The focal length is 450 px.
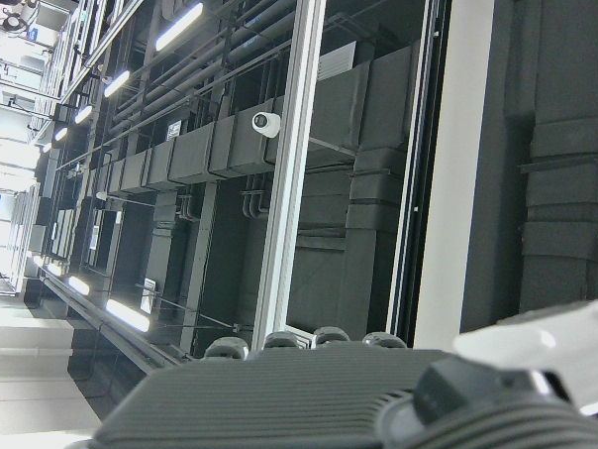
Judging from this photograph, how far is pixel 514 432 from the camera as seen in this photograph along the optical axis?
0.234 feet

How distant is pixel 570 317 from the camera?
0.088 m

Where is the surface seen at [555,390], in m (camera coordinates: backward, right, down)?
(-0.081, 0.046, 0.030)

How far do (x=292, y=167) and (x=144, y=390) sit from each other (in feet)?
3.257

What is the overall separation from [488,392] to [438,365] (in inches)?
0.42

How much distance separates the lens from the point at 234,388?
10.1cm

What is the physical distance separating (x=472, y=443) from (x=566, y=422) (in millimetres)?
15

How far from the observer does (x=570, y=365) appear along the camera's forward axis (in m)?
0.082

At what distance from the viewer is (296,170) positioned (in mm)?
1081

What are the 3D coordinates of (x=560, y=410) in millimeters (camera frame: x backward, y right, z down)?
(-73, 42, 30)

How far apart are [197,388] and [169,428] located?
1.4 centimetres

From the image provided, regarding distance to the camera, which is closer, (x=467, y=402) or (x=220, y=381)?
(x=467, y=402)

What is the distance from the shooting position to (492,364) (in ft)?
0.272

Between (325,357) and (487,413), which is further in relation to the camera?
(325,357)

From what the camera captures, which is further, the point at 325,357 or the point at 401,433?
the point at 325,357

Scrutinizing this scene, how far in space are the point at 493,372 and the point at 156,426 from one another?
65mm

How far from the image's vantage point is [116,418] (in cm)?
9.2

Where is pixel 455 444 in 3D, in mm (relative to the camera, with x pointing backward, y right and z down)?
(-73, 25, 35)

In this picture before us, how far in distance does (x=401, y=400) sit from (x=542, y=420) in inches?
1.09

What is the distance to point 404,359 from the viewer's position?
11.6 centimetres

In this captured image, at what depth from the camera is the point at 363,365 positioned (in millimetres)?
111
